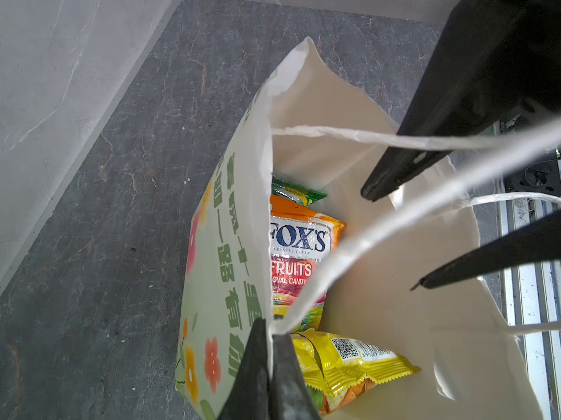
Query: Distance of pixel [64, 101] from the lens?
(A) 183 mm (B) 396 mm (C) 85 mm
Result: (B)
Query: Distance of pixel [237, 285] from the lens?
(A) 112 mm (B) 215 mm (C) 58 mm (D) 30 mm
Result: (A)
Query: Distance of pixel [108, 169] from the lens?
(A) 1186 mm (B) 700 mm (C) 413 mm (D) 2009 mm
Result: (C)
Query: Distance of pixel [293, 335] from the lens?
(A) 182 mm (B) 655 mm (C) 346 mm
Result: (A)
